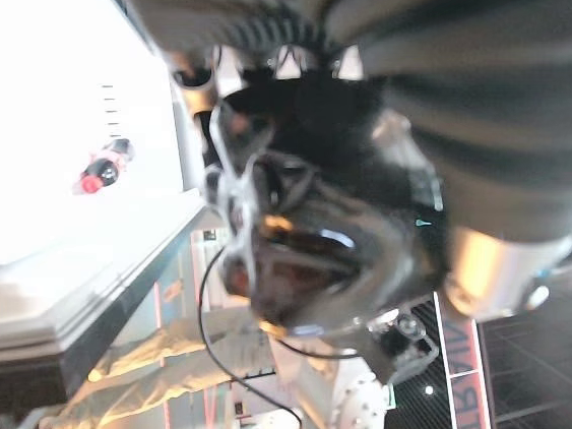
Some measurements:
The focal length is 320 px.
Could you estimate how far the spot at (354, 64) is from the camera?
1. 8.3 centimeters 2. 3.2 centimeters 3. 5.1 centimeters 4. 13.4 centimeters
1
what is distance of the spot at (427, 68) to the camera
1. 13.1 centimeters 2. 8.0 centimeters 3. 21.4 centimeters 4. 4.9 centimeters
4
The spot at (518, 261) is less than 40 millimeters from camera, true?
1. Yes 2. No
2
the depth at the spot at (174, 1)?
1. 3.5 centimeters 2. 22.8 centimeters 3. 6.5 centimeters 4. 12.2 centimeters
3
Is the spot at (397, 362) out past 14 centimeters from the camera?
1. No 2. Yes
2
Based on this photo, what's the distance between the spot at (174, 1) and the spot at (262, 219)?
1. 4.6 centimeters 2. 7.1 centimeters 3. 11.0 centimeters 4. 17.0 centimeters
1
